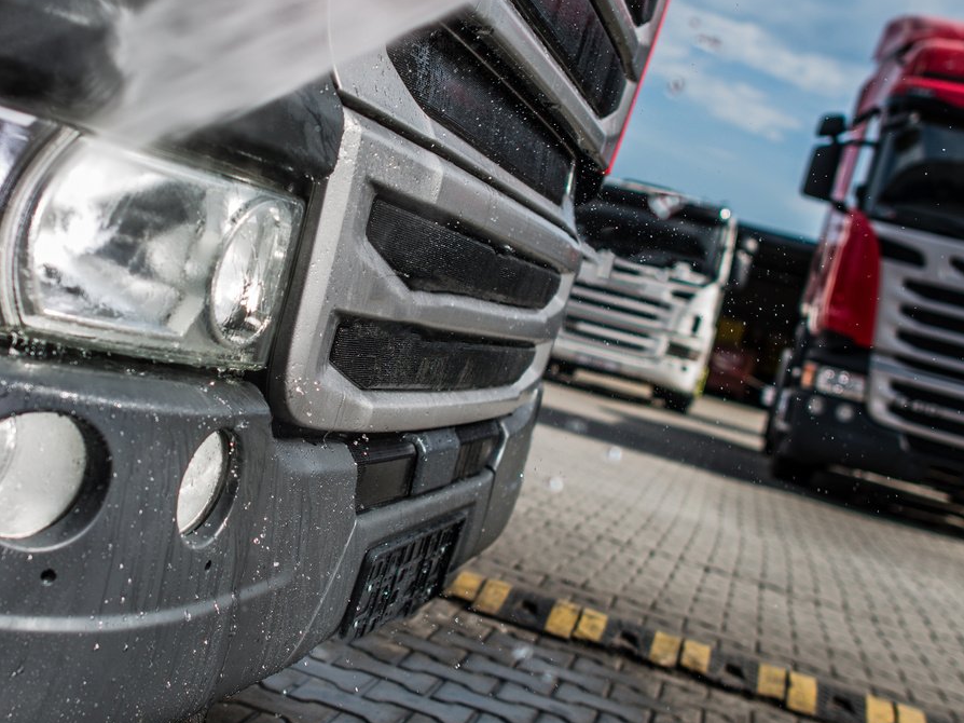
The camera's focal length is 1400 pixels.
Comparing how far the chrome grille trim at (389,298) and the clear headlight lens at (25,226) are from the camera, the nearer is the clear headlight lens.
